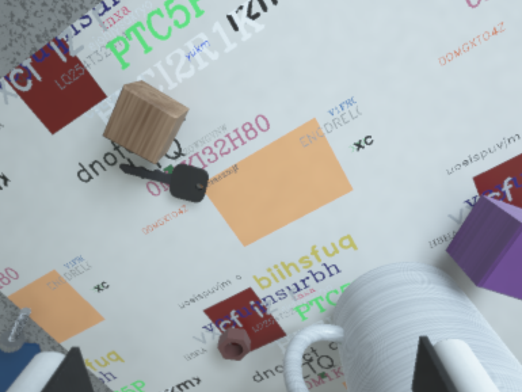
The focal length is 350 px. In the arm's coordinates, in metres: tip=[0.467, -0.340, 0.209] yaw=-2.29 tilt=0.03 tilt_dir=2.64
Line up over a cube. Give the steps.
Cube: pixel (145, 121)
Where the gripper would land: (260, 206)
Gap right in the picture ≈ -0.048 m
Gap up in the picture ≈ 0.055 m
Picture right, in the arm's axes = (cos(yaw), sin(yaw)) = (cos(-2.29), sin(-2.29)) = (-0.659, -0.752)
Picture up, in the arm's axes = (-sin(yaw), cos(yaw)) = (0.752, -0.659)
Move = gap right × picture right + gap up × picture up = -0.048 × (-0.659, -0.752) + 0.055 × (0.752, -0.659) = (0.073, 0.000) m
New position = tip + move = (0.467, -0.340) + (0.073, 0.000) = (0.540, -0.340) m
Length of the move = √(0.073² + 0.000²) = 0.073 m
Already lined up (within 0.02 m)? 0.073 ≥ 0.02, so no
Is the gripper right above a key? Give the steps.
Key: pixel (177, 180)
Where the gripper would land: (260, 206)
Gap right in the picture ≈ -0.046 m
Gap up in the picture ≈ 0.019 m
Picture right, in the arm's axes = (cos(yaw), sin(yaw)) = (cos(-2.29), sin(-2.29)) = (-0.659, -0.752)
Picture up, in the arm's axes = (-sin(yaw), cos(yaw)) = (0.752, -0.659)
Move = gap right × picture right + gap up × picture up = -0.046 × (-0.659, -0.752) + 0.019 × (0.752, -0.659) = (0.045, 0.022) m
New position = tip + move = (0.467, -0.340) + (0.045, 0.022) = (0.512, -0.318) m
Length of the move = √(0.045² + 0.022²) = 0.050 m
Lined up (within 0.02 m)? 0.050 ≥ 0.02, so no
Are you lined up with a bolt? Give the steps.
Bolt: pixel (15, 335)
Where the gripper would land: (260, 206)
Gap right in the picture ≈ -0.166 m
Gap up in the picture ≈ -0.082 m
Picture right, in the arm's axes = (cos(yaw), sin(yaw)) = (cos(-2.29), sin(-2.29)) = (-0.659, -0.752)
Picture up, in the arm's axes = (-sin(yaw), cos(yaw)) = (0.752, -0.659)
Move = gap right × picture right + gap up × picture up = -0.166 × (-0.659, -0.752) + (-0.082) × (0.752, -0.659) = (0.048, 0.179) m
New position = tip + move = (0.467, -0.340) + (0.048, 0.179) = (0.515, -0.161) m
Length of the move = √(0.048² + 0.179²) = 0.185 m
Lined up (within 0.02 m)? 0.185 ≥ 0.02, so no
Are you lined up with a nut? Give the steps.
Nut: pixel (233, 349)
Where the gripper would land: (260, 206)
Gap right in the picture ≈ -0.025 m
Gap up in the picture ≈ -0.107 m
Picture right, in the arm's axes = (cos(yaw), sin(yaw)) = (cos(-2.29), sin(-2.29)) = (-0.659, -0.752)
Picture up, in the arm's axes = (-sin(yaw), cos(yaw)) = (0.752, -0.659)
Move = gap right × picture right + gap up × picture up = -0.025 × (-0.659, -0.752) + (-0.107) × (0.752, -0.659) = (-0.064, 0.089) m
New position = tip + move = (0.467, -0.340) + (-0.064, 0.089) = (0.403, -0.251) m
Length of the move = √((-0.064)² + 0.089²) = 0.110 m
Lined up (within 0.02 m)? 0.110 ≥ 0.02, so no
